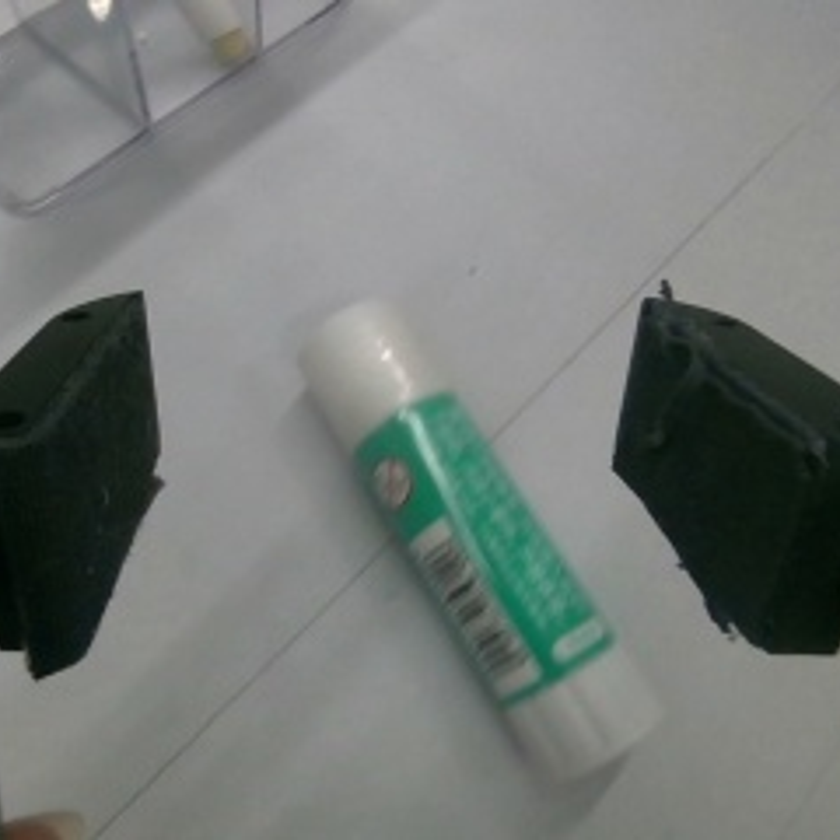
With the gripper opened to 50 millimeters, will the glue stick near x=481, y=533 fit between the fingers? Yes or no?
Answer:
Yes
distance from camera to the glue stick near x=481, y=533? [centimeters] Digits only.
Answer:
13.9
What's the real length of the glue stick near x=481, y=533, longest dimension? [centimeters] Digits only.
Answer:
9.7
